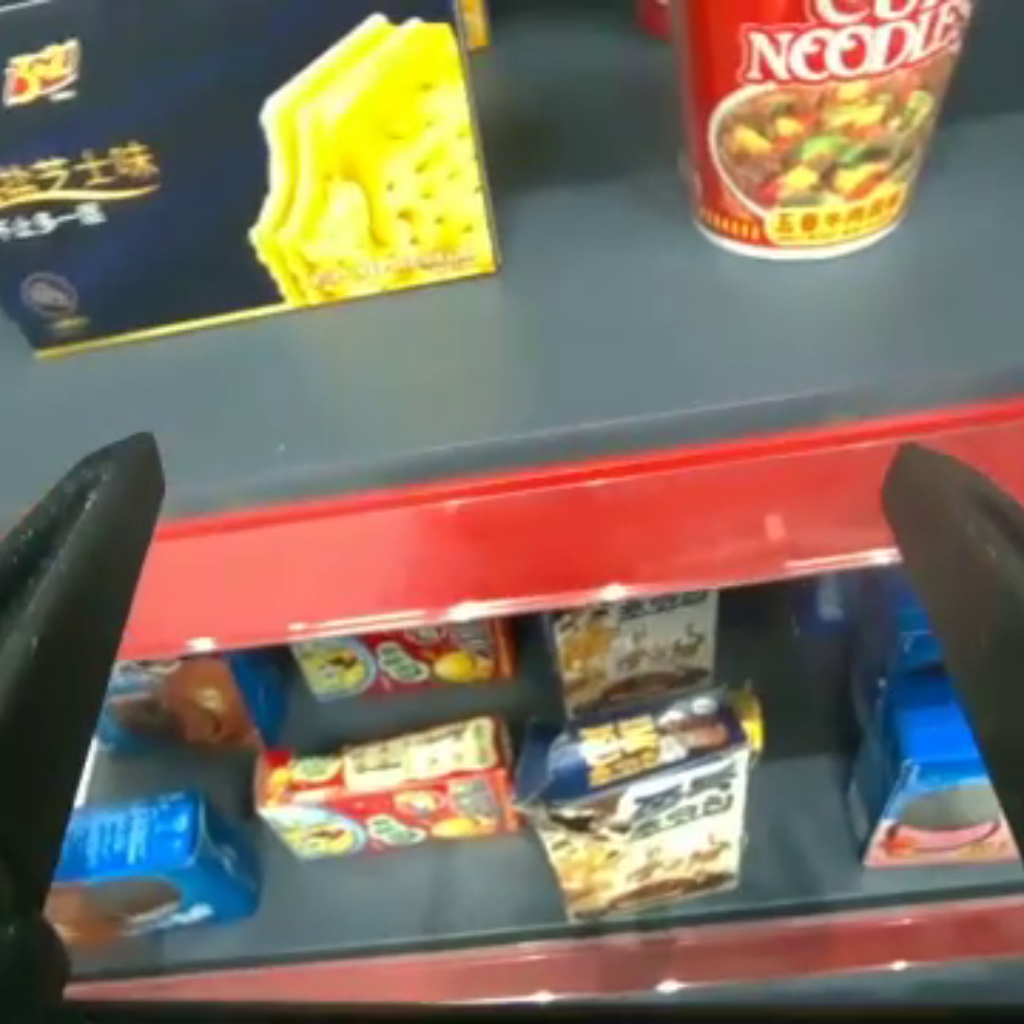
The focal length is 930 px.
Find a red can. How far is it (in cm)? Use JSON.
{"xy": [820, 75], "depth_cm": 23.4}
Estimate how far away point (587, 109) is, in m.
0.364
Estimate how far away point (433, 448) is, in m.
0.255
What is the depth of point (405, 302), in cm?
30.1
